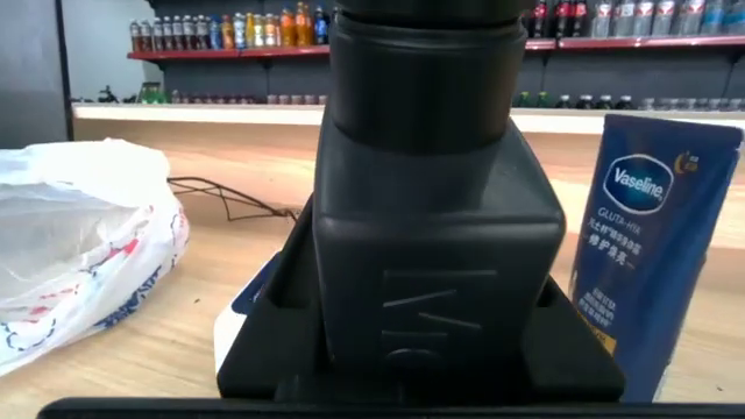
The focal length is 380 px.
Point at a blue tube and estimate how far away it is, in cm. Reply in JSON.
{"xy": [652, 233], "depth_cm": 19.7}
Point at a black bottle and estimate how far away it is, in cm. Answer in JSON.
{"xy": [425, 221], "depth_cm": 5.6}
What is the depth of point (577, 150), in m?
0.48
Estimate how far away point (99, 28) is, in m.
2.57
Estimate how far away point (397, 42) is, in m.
0.06
